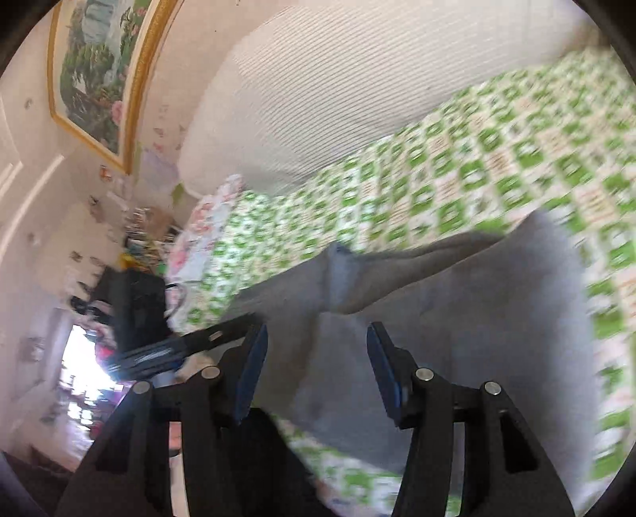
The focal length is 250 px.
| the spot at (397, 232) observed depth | 29.8 cm. |
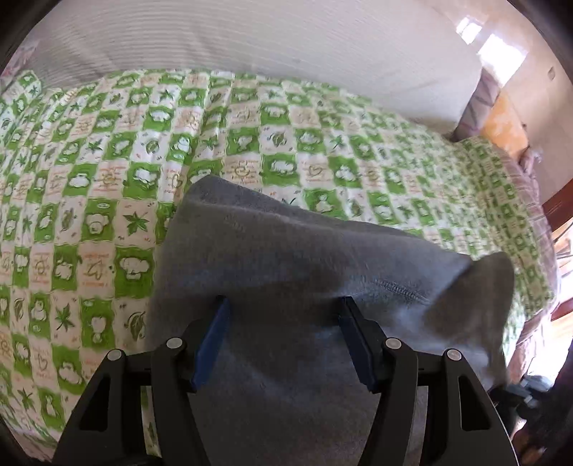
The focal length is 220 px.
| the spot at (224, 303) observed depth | 10.3 cm. |
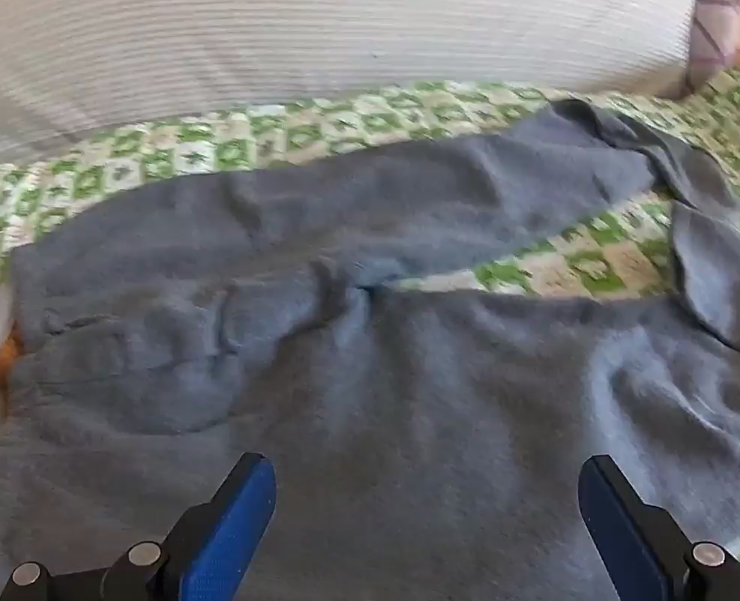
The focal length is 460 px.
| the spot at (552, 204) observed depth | 35.5 cm. |
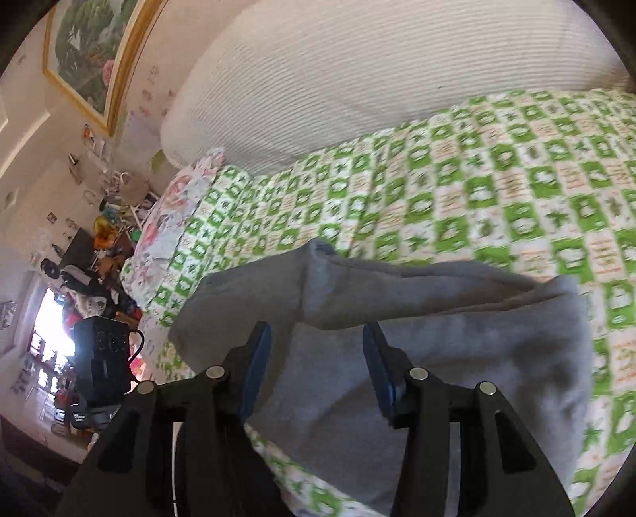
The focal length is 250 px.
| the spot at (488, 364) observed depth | 12.0 cm. |
